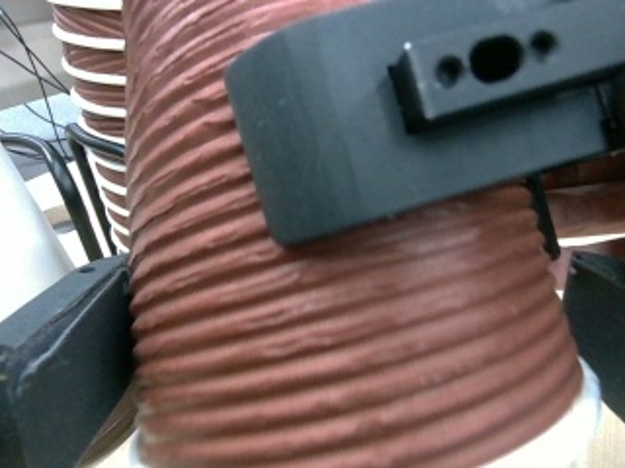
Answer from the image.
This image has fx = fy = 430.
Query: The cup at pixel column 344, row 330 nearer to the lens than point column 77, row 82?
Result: yes
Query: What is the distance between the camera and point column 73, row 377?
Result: 2.8 inches
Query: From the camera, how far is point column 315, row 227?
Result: 1.6 inches
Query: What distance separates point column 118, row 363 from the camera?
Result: 3.3 inches
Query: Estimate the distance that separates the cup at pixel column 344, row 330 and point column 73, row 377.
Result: 1.9 inches
